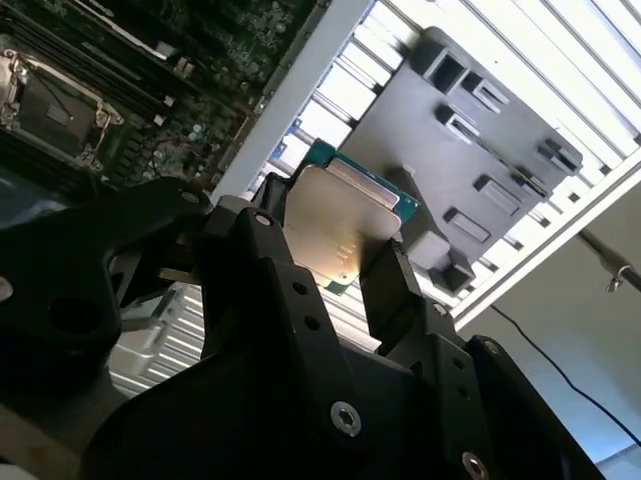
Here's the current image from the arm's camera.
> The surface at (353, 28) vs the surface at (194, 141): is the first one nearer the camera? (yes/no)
yes
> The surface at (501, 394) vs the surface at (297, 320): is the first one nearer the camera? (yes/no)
no
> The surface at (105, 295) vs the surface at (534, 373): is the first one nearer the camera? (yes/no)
yes
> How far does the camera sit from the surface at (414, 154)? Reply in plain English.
The depth of the surface at (414, 154) is 40.5cm.
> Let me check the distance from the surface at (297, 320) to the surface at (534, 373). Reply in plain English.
The Euclidean distance from the surface at (297, 320) to the surface at (534, 373) measures 216.8cm.
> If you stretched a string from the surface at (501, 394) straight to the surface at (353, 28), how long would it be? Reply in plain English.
Straight-line distance, the surface at (501, 394) to the surface at (353, 28): 17.7cm.
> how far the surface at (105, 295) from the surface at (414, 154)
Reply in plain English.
The surface at (105, 295) and the surface at (414, 154) sit about 37.6cm from each other.
